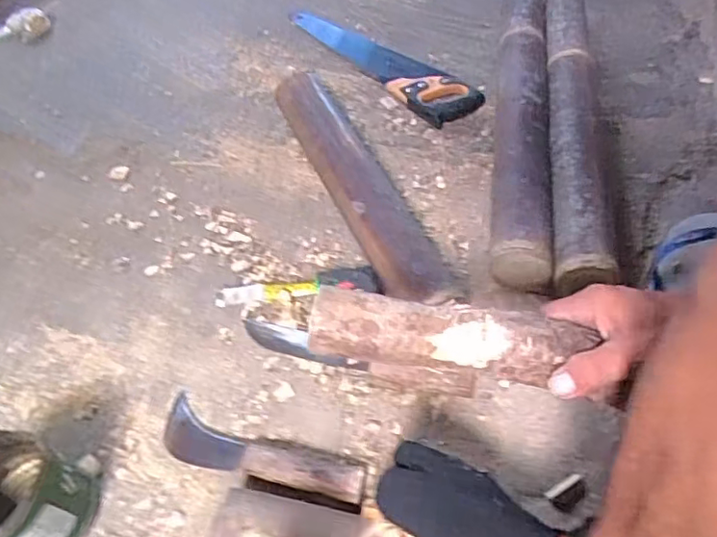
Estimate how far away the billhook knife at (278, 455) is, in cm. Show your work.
Edges: (166, 419), (366, 497)
Actual span across the view ≈ 22.9 cm
Span in pixels = √((366 − 166)² + (497 − 419)²) = 215 px
Focal length ≈ 570 px
Depth = focal length × actual span / span in pixels = 570 × 22.9 / 215 = 60.7 cm
